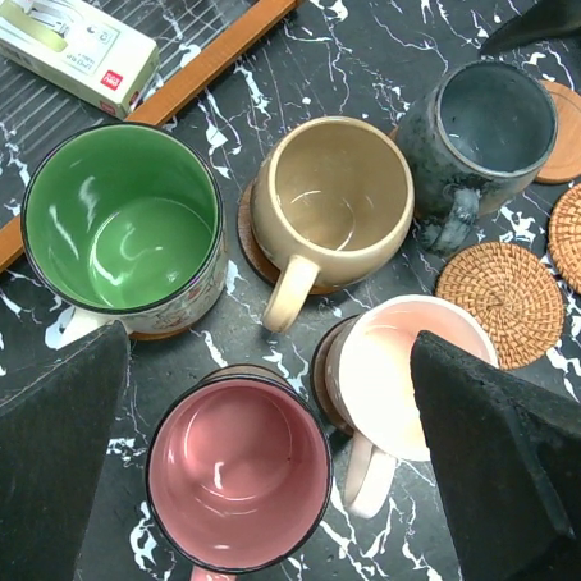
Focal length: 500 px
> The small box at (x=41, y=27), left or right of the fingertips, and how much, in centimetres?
16 to the left
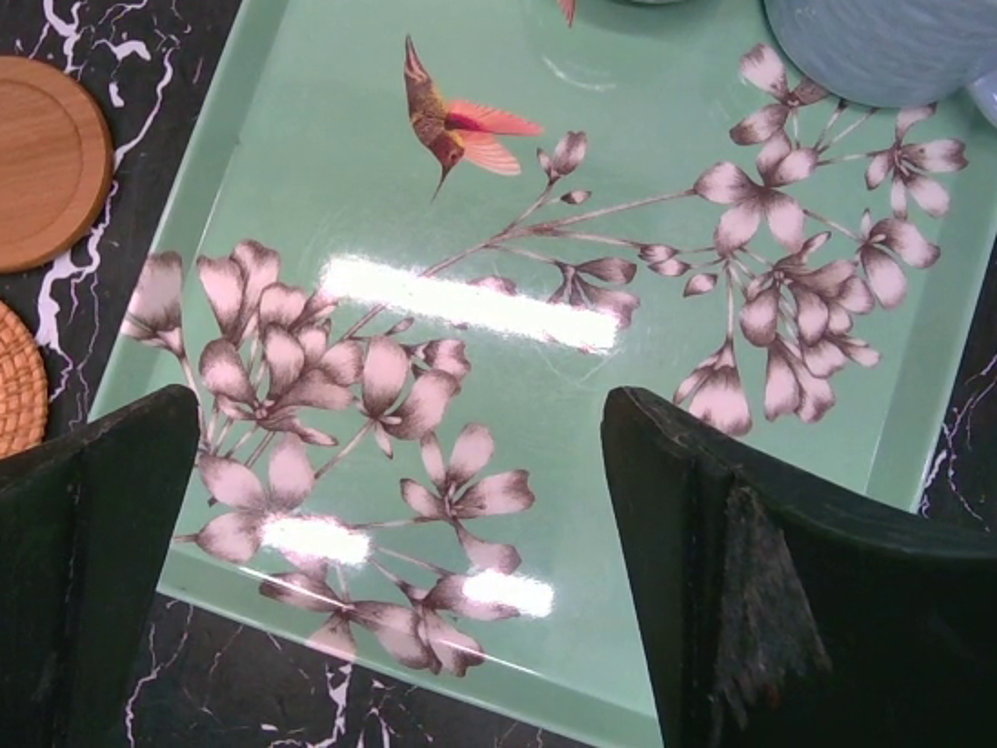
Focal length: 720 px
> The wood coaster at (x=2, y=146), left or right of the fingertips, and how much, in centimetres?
17 to the left
